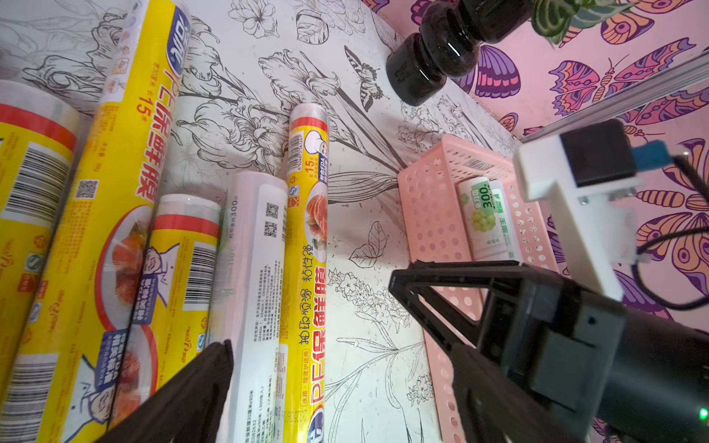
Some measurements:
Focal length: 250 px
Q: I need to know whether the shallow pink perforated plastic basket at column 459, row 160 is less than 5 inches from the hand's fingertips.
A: no
